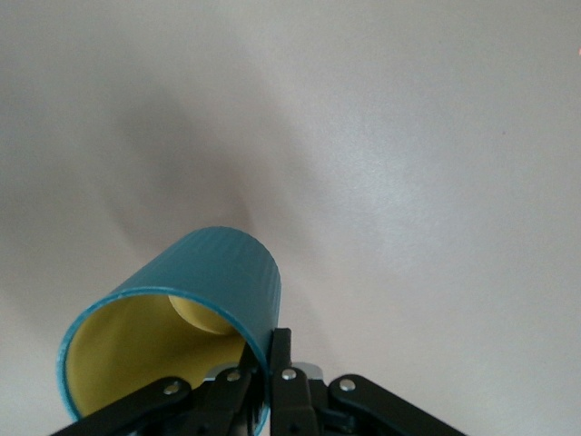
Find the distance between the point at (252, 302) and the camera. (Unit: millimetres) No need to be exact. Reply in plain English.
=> Somewhere near 141 millimetres.
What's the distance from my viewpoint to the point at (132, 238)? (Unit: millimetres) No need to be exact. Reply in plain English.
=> I'd say 280 millimetres.
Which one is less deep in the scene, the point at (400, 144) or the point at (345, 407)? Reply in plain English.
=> The point at (345, 407) is in front.
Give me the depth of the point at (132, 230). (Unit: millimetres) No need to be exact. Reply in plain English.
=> That's 279 millimetres.
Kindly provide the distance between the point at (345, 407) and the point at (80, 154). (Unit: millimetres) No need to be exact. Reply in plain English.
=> Estimated: 265 millimetres.
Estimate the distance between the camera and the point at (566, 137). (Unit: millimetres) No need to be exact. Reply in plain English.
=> Around 258 millimetres.
